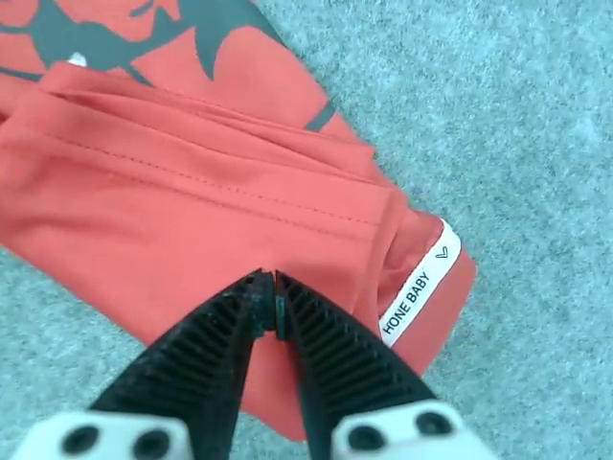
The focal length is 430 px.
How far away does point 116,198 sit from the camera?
144 mm

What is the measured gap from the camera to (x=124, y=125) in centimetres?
13.8

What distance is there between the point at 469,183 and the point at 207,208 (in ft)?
0.364

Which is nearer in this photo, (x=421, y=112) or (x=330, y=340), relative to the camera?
(x=330, y=340)

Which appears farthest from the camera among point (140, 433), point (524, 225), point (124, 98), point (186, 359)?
point (524, 225)

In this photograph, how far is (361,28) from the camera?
6.46 inches

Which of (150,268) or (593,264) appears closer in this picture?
(150,268)

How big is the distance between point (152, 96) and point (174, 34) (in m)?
0.024

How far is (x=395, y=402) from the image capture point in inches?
3.29

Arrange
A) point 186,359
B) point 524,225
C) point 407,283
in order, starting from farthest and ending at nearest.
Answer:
point 524,225 → point 407,283 → point 186,359

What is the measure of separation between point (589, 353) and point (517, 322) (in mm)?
48

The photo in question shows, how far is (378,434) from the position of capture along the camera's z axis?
7.4cm

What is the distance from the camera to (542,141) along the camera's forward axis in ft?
0.614

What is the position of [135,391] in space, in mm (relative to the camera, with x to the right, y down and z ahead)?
(-32, 32, 84)

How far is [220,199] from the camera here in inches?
5.76

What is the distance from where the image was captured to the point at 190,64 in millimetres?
149

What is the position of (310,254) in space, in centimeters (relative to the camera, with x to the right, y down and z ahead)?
(0.3, 1.0, 14.7)

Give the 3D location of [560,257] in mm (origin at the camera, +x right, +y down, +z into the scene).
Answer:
(120, 15, 202)

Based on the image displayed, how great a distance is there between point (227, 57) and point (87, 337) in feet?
0.391

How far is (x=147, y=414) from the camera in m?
0.079

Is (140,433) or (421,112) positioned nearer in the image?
(140,433)

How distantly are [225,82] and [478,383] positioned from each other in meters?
0.178

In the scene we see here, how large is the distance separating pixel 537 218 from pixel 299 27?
132 mm
